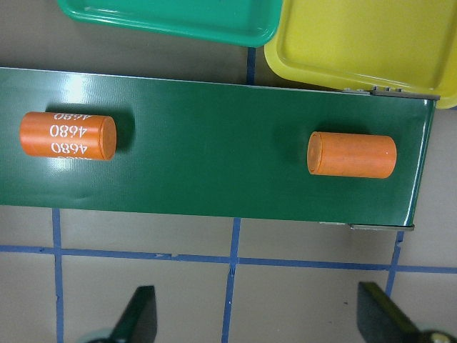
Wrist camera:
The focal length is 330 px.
Centering the tool tip on the plain orange cylinder at (354,155) calls for a sideways translation of 11.5 cm right.
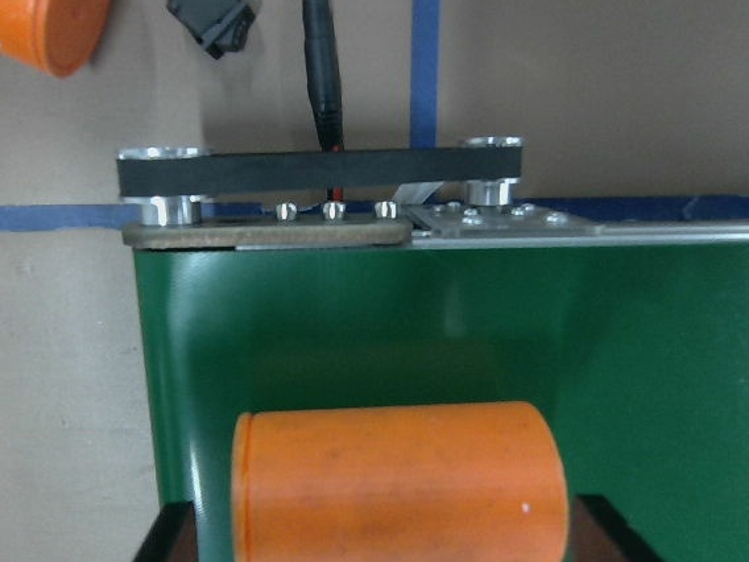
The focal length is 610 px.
Centering the tool tip on the plain orange cylinder at (430,494) calls for a sideways translation of 1.3 cm right.
